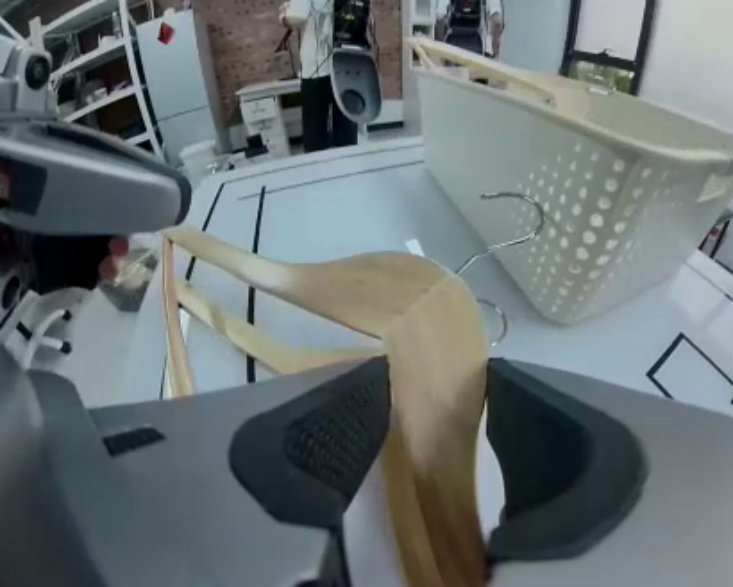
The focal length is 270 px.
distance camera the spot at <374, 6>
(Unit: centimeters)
198.4
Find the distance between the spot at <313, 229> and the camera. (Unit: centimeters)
31.3
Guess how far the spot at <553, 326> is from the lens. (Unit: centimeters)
17.9
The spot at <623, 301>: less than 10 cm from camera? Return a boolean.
false
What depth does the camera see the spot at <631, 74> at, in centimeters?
114.9
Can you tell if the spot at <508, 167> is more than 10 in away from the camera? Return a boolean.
false
